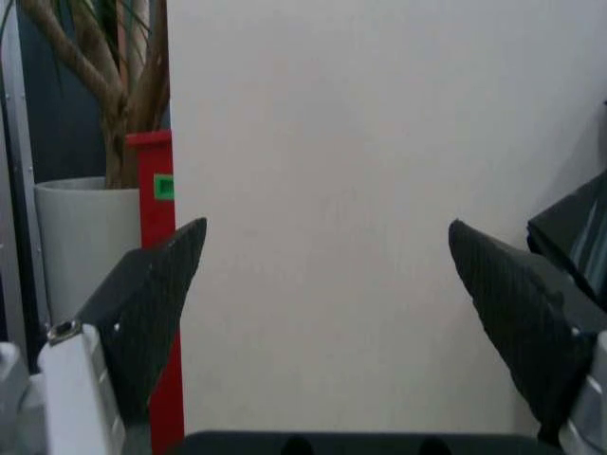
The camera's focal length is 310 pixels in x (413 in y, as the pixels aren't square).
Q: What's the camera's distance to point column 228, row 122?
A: That's 44.8 cm.
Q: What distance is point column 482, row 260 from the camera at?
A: Approximately 10.5 cm.
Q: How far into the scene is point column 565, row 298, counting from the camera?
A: About 8.1 cm.
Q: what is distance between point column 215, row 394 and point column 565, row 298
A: Best guess: 50.9 cm.
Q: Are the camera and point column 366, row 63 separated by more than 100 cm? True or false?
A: false
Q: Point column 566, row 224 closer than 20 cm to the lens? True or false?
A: false
